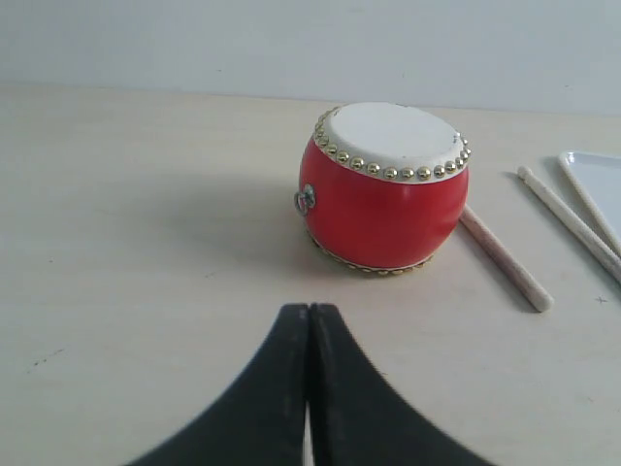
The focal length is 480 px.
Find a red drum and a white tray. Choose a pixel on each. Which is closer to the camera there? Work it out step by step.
Red drum: pixel (380, 198), depth ≈ 34.5 cm
White tray: pixel (594, 174), depth ≈ 59.2 cm
Comparison: 34.5 < 59.2
Closer: red drum
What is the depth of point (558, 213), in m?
0.512
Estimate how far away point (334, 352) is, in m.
0.090
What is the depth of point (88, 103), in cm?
61.6
